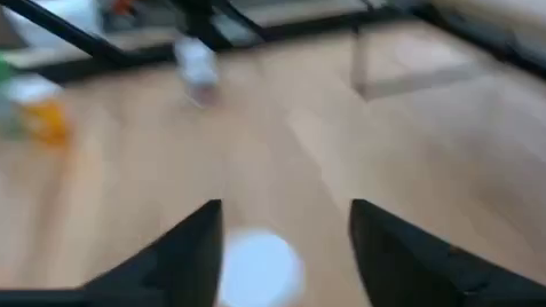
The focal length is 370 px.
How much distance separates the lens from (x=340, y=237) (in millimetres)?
280

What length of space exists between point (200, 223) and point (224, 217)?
0.22 meters

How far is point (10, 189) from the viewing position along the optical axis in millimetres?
349

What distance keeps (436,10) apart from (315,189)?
0.45 meters

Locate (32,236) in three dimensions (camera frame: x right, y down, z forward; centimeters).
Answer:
(-20.2, 7.0, 29.8)

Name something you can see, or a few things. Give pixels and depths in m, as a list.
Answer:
- bottle (258, 277): 0.180 m

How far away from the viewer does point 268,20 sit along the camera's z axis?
0.63m

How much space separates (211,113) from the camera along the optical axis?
1.433ft

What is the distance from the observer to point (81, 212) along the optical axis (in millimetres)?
317

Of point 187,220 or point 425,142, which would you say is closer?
point 187,220

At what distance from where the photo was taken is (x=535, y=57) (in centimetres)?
46.9

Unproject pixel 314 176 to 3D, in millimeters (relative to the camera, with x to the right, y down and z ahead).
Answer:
(36, 21, 337)

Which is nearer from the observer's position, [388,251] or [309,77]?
[388,251]

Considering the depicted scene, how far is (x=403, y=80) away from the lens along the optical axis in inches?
18.57

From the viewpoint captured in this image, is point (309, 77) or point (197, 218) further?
point (309, 77)

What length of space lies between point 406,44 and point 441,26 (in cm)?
8.1

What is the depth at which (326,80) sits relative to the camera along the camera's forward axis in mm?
486

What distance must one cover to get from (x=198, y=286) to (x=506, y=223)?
0.28 meters
